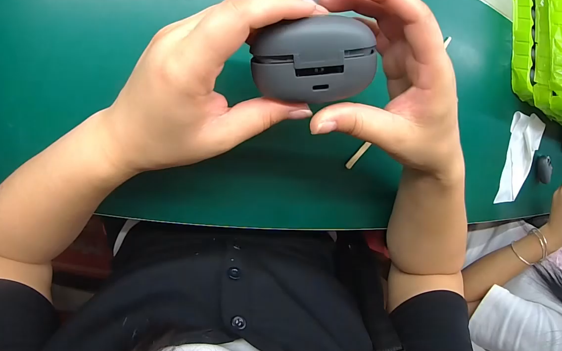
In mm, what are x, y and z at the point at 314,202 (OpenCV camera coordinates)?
(33, 27, 305)

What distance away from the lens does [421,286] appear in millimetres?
291

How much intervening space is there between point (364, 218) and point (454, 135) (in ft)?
0.560

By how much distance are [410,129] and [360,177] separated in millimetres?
137

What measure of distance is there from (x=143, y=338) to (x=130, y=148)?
120mm

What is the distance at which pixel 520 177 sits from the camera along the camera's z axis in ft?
1.283

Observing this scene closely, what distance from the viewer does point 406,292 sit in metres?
0.301

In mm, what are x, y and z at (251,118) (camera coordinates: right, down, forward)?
(-16, -32, 165)

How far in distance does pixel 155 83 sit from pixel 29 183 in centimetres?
13.1

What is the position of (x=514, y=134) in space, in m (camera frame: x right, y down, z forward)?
(0.357, -0.052, 0.357)

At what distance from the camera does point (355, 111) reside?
170 mm

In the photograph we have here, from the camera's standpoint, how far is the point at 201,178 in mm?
263

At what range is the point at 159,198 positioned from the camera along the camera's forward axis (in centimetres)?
26.3

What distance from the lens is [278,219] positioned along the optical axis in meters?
0.304

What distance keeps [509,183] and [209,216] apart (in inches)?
17.71

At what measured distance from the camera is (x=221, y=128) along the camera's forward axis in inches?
6.24

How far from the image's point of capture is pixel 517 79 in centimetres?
31.4
